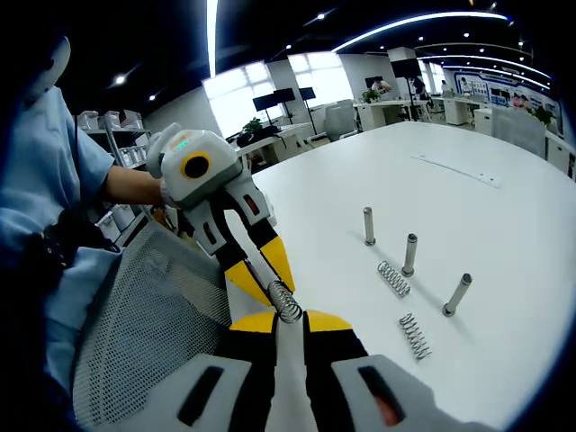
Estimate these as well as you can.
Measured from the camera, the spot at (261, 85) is 3698 millimeters away.
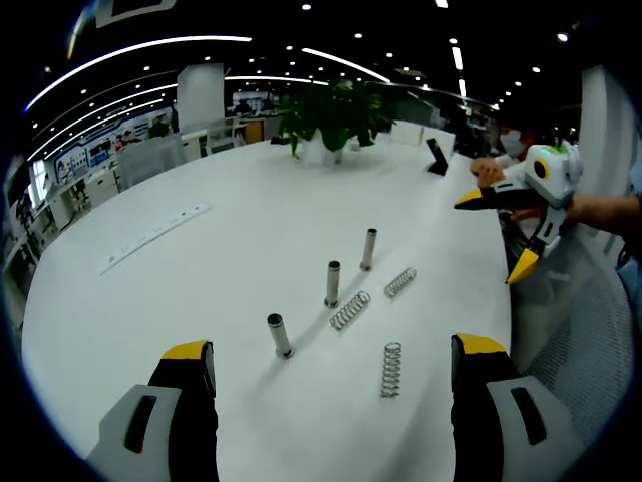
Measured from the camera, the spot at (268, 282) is 256 millimeters away.
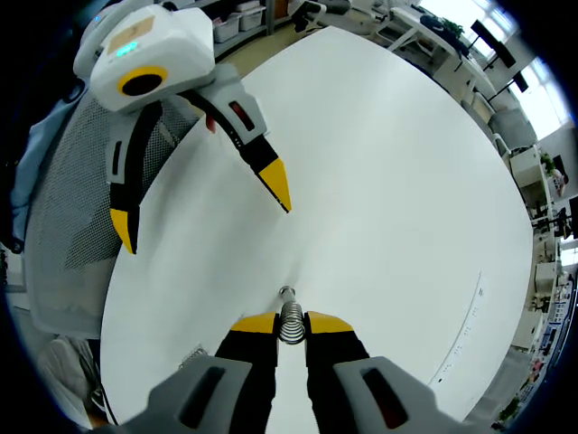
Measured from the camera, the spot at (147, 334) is 174 millimeters away.
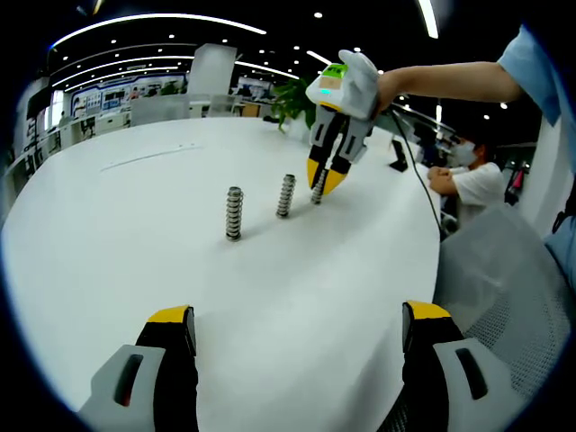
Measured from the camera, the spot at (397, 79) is 196 millimeters away.
